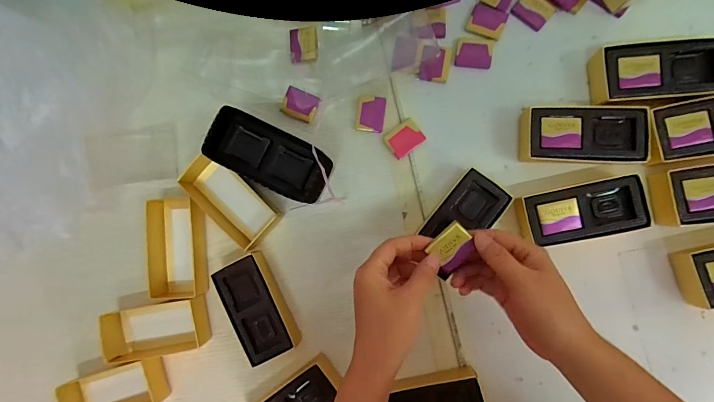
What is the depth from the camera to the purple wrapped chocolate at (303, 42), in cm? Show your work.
Opposite edges: (304, 27), (304, 62)
Physical span across the line of sight ≈ 4.2 cm
Span in the image = 62 − 27 = 35 px
Focal length ≈ 350 px
Depth = focal length × physical span / span in the image = 350 × 4.2 / 35 = 42.0 cm
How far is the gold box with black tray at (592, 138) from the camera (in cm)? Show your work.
Opposite edges: (519, 135), (650, 135)
Physical span across the line of sight ≈ 13.9 cm
Span in the image = 650 − 519 = 131 px
Depth = focal length × physical span / span in the image = 350 × 13.9 / 131 = 37.1 cm
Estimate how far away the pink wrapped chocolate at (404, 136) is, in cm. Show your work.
Opposite edges: (389, 149), (418, 127)
Physical span across the line of sight ≈ 4.1 cm
Span in the image = √((418 − 389)² + (149 − 127)²) = 36 px
Depth = focal length × physical span / span in the image = 350 × 4.1 / 36 = 39.9 cm
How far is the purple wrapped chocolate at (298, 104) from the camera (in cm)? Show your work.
Opposite edges: (283, 98), (316, 111)
Physical span across the line of sight ≈ 4.1 cm
Span in the image = √((316 − 283)² + (111 − 98)²) = 35 px
Depth = focal length × physical span / span in the image = 350 × 4.1 / 35 = 41.0 cm
